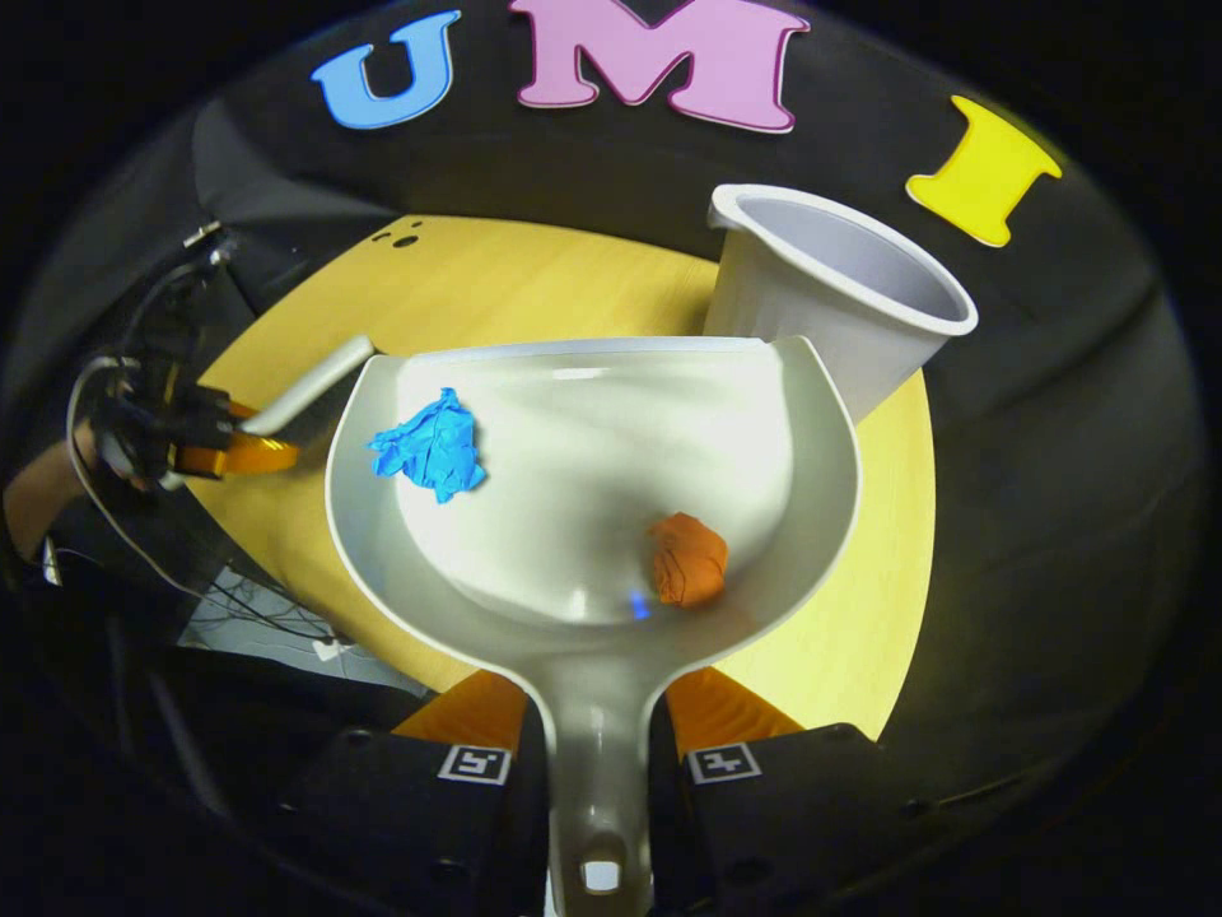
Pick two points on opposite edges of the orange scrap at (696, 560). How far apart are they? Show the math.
Real size ≈ 3.0 cm
Edge pixels: (651, 563), (729, 558)
Apparent size = √((729 - 651)² + (563 - 558)²) = 78 px
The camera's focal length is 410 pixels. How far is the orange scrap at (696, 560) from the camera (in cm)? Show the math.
Distance from the camera = focal length × real size / apparent size = 410 × 3.0 / 78 = 15.8 cm
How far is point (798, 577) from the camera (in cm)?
12.1
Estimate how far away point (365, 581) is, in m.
0.12
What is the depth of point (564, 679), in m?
0.10
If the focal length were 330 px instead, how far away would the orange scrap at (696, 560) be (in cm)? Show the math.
Distance from the camera = focal length × real size / apparent size = 330 × 3.0 / 78 = 12.7 cm
